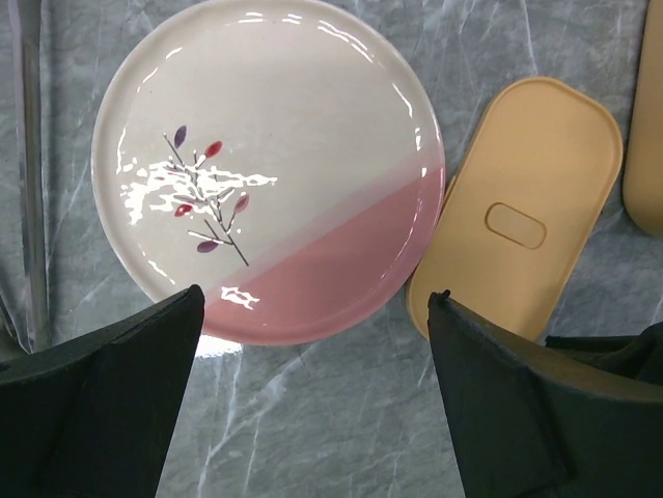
Is pixel (132,253) at less than 10cm from the camera? Answer yes or no. Answer: No
In this photo, does pixel (304,24) lie less than 40cm from the point the shot was taken from? Answer yes or no. Answer: Yes
What's the distance to pixel (321,389) from the camera position in cm? Tell me briefly. Answer: From the lens, pixel (321,389) is about 27.7cm away.
Distance from pixel (127,219) to pixel (304,24) in cm? Tell me briefly. Answer: From pixel (304,24) to pixel (127,219) it is 15.7cm.
Along the viewing direction, how far away is pixel (225,293) in cm? Tell me briefly. Answer: The photo places pixel (225,293) at a depth of 25.5cm.
camera to pixel (170,363) distance pls
(in cm) Use a full sentence. Answer: Seen from the camera, pixel (170,363) lies at a depth of 12.1cm.
Which is farther from the spot the photo was taken from, pixel (127,219) or pixel (614,264)? Use a full sentence. Answer: In this photo, of pixel (127,219) and pixel (614,264), the more distant one is pixel (614,264).
